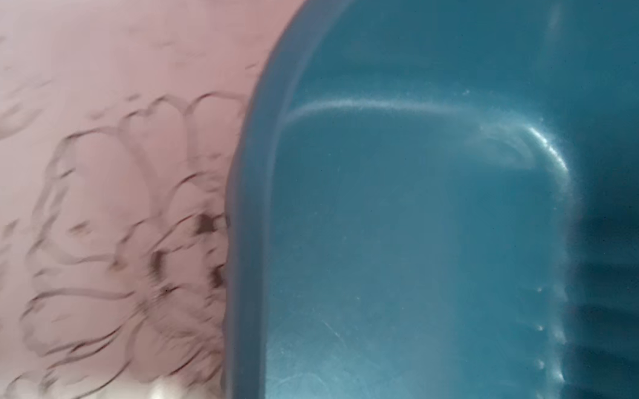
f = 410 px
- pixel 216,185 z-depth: 130 millimeters
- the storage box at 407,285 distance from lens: 149 millimeters
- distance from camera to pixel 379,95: 144 millimeters
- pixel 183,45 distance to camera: 126 millimeters
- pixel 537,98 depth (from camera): 155 millimeters
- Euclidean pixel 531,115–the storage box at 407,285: 71 millimeters
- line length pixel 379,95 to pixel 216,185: 61 millimeters
